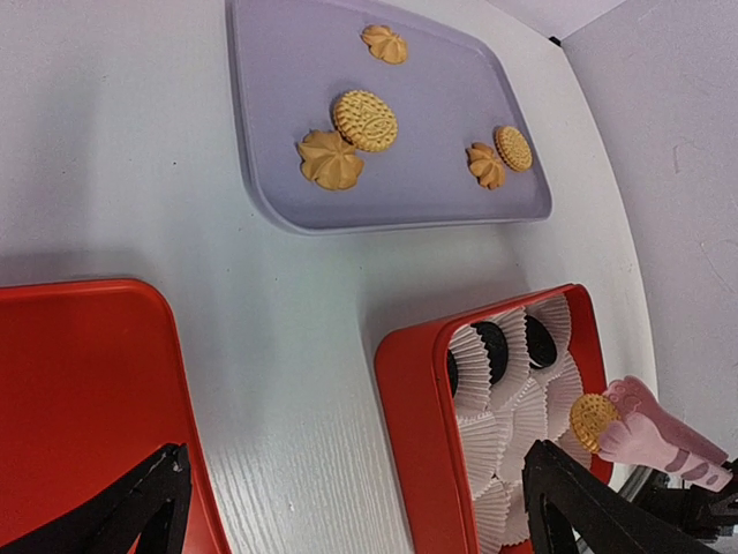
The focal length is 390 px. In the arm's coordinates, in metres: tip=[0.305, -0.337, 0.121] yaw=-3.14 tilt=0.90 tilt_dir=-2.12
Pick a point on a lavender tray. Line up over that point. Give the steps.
Lavender tray: pixel (303, 54)
Where the gripper would land: (235, 425)
Error right in the picture ≈ 0.019 m
Error up in the picture ≈ 0.248 m
Picture right, in the arm's axes = (cos(yaw), sin(yaw)) = (cos(-3.14), sin(-3.14)) = (-1.000, -0.002)
Picture up, in the arm's axes = (-sin(yaw), cos(yaw)) = (0.002, -1.000)
Move = error right × picture right + error up × picture up = 0.019 × (-1.000, -0.002) + 0.248 × (0.002, -1.000) = (-0.019, -0.248) m
New position = tip + move = (0.305, -0.337) + (-0.019, -0.248) = (0.286, -0.585) m
Length of the move = √((-0.019)² + (-0.248)²) = 0.249 m
Lined up to begin with (within 0.02 m)? 0.249 ≥ 0.02, so no
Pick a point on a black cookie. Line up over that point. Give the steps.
Black cookie: pixel (542, 346)
Where the gripper would land: (235, 425)
Error right in the picture ≈ 0.227 m
Error up in the picture ≈ 0.048 m
Picture right, in the arm's axes = (cos(yaw), sin(yaw)) = (cos(-3.14), sin(-3.14)) = (-1.000, -0.002)
Picture up, in the arm's axes = (-sin(yaw), cos(yaw)) = (0.002, -1.000)
Move = error right × picture right + error up × picture up = 0.227 × (-1.000, -0.002) + 0.048 × (0.002, -1.000) = (-0.227, -0.048) m
New position = tip + move = (0.305, -0.337) + (-0.227, -0.048) = (0.078, -0.385) m
Length of the move = √((-0.227)² + (-0.048)²) = 0.232 m
Lined up to begin with (within 0.02 m)? 0.232 ≥ 0.02, so no
